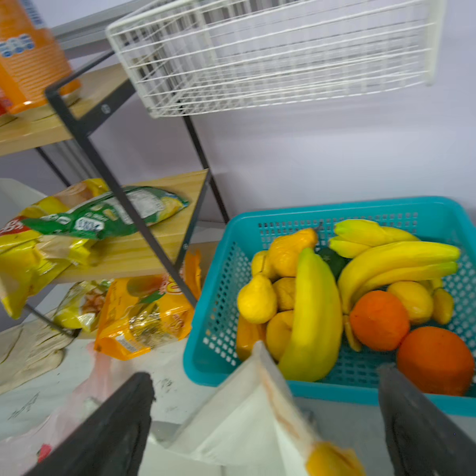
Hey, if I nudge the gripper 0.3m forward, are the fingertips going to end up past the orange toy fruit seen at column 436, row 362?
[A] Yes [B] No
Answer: A
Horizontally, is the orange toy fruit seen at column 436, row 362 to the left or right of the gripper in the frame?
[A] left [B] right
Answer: B
